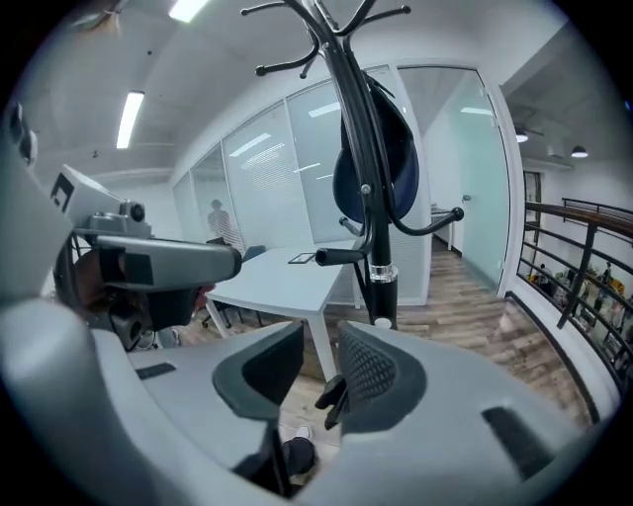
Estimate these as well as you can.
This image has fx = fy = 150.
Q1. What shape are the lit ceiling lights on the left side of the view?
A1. Long rectangles

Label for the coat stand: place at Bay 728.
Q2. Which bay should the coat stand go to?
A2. Bay 728

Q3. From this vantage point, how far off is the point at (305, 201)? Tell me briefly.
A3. Approximately 1.46 metres.

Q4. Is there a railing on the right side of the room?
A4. Yes, there is a railing on the right.

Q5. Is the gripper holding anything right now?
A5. No, it looks empty.

